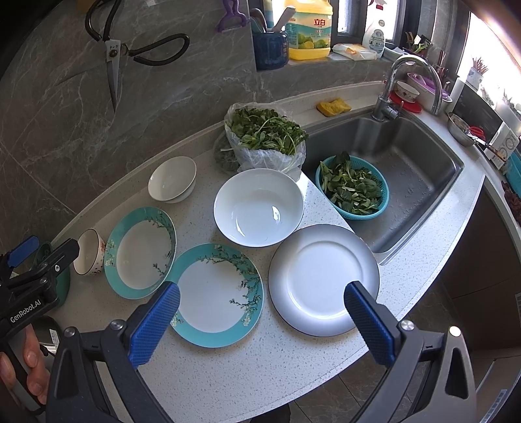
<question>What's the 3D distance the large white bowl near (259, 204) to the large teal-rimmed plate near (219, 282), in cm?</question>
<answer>16.5 centimetres</answer>
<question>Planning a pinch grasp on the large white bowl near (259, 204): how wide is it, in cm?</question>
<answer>15.3 centimetres</answer>
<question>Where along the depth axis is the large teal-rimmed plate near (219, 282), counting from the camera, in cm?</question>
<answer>32.8 centimetres</answer>
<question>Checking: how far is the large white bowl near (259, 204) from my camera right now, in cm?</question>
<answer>38.6 centimetres</answer>
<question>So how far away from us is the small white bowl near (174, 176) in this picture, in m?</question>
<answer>0.410 metres</answer>
